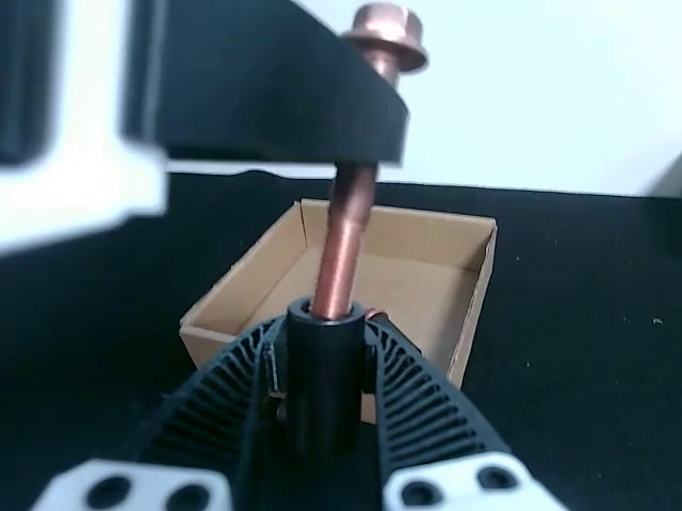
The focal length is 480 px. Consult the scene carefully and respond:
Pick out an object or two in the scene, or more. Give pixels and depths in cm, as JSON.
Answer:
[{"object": "black sleeve", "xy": [322, 377], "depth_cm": 11.8}]

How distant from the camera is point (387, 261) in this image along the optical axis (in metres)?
0.379

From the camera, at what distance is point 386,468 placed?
0.081 m

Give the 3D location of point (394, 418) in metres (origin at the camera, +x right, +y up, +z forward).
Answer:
(0.008, -0.032, 0.094)

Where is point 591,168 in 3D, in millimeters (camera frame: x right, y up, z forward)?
(214, 78, 432)

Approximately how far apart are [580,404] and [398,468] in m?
0.208

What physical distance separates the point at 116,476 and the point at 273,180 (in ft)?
1.574

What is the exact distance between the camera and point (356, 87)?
0.079 metres

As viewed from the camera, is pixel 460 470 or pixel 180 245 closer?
pixel 460 470

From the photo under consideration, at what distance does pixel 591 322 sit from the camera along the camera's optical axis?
300 millimetres

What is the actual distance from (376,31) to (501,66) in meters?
0.350

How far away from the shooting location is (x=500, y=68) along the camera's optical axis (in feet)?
1.352

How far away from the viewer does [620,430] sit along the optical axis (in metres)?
0.236

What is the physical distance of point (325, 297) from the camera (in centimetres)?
11.9

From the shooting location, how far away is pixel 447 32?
411 mm

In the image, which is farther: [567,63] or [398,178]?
[398,178]

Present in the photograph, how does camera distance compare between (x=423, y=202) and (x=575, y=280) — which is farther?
(x=423, y=202)

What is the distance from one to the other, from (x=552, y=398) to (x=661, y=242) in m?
0.184
